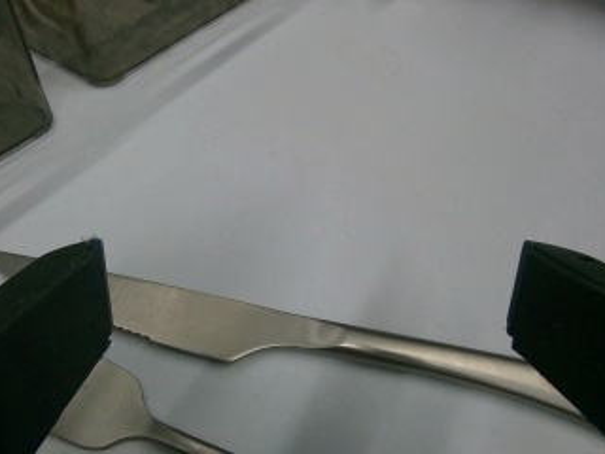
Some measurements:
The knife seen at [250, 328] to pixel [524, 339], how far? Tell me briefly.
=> Around 8.2 cm, point to point.
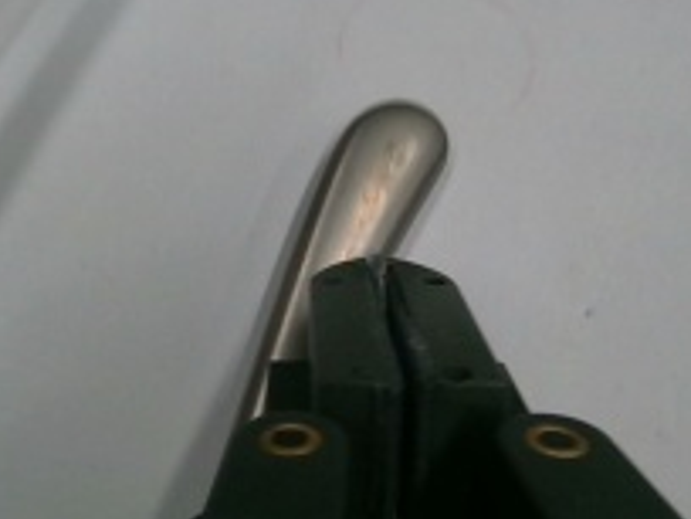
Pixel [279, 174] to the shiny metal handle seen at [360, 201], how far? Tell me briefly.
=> Around 1.9 cm, point to point.
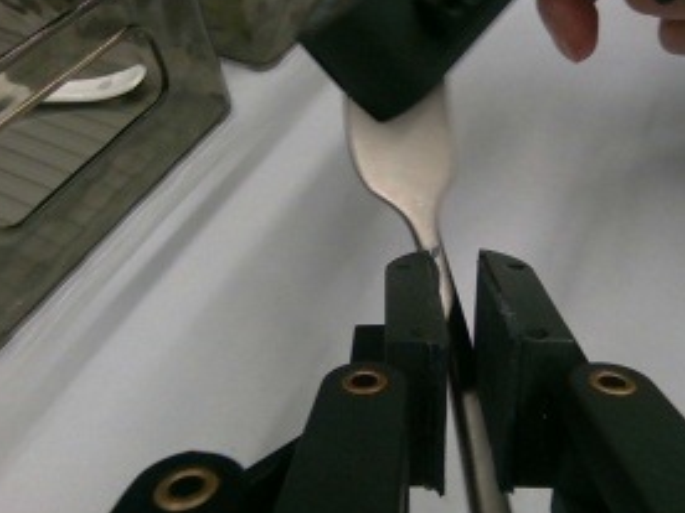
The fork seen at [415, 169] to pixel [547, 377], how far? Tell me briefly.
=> Around 5.3 cm, point to point.
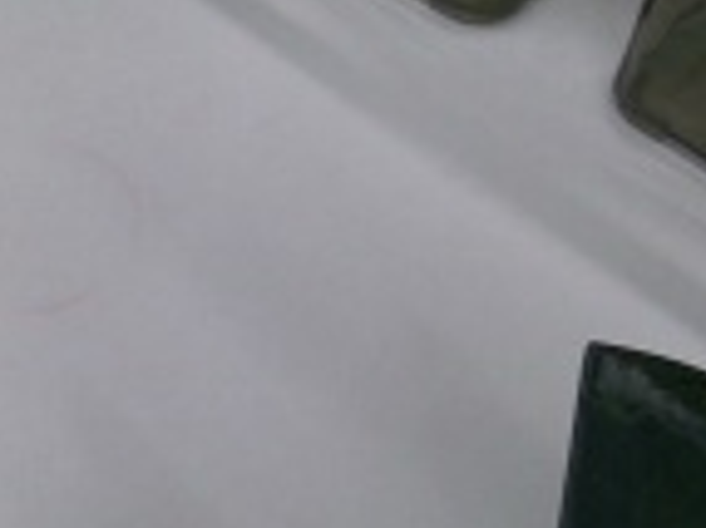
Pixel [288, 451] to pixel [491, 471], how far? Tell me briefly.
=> Around 3.1 cm, point to point.
